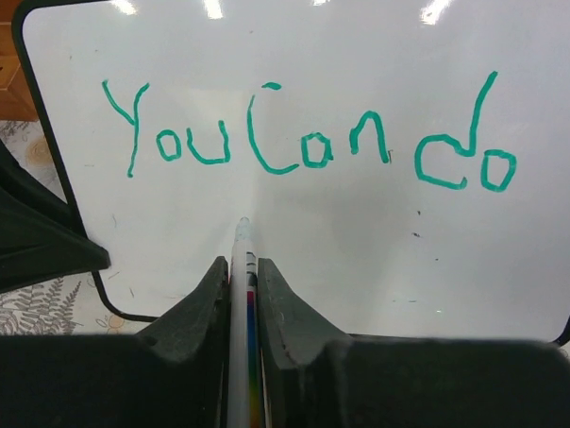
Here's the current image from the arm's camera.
How far is the white marker at (243, 243) from where the picture was taken?
(A) 177 mm
(B) 723 mm
(C) 358 mm
-> A
How far back is the whiteboard at (372, 262) relative to pixel (377, 125), as seen by the camera?
(A) 15 mm
(B) 24 mm
(C) 38 mm
(D) 61 mm
-> C
Pixel (293, 123): less than 100 mm from camera?
(A) Yes
(B) No
-> B
From where the camera sits, does pixel (523, 159) lie nearer than pixel (296, 221)?
(A) Yes
(B) No
-> A
What's the depth of pixel (315, 160) in this frame?
(A) 326 mm
(B) 212 mm
-> B
